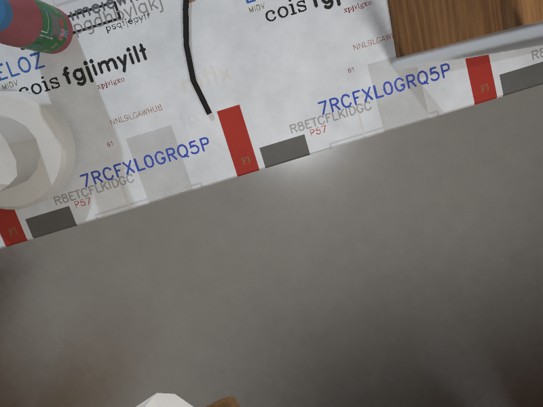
Q1. Who is nearer to the camera, the spot at pixel (329, 245) or the spot at pixel (244, 53)?
A1. spot at pixel (244, 53)

Q2. depth of the spot at pixel (153, 127)
Measure in m.
A2. 0.54

Q3. Tell me the distance from the viewpoint to the spot at pixel (428, 306). Measure in m.
A3. 1.55

Q4. From the camera's point of view, which is nearer: the spot at pixel (216, 316) or the spot at pixel (401, 24)?
A4. spot at pixel (401, 24)

Q5. What's the camera's distance to the spot at pixel (76, 229), in m?
A5. 1.46

